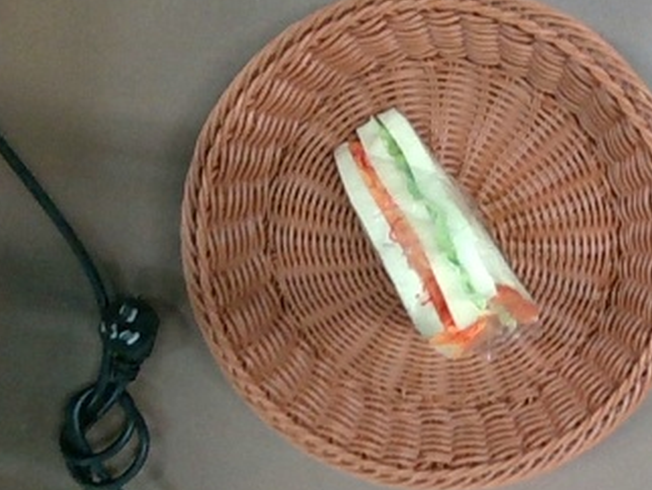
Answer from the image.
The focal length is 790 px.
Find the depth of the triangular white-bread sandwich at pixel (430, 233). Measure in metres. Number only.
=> 0.397
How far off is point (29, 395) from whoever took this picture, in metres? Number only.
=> 0.585
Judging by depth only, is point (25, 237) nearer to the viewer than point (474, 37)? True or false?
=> False.
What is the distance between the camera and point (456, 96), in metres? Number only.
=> 0.464
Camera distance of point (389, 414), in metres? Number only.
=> 0.504
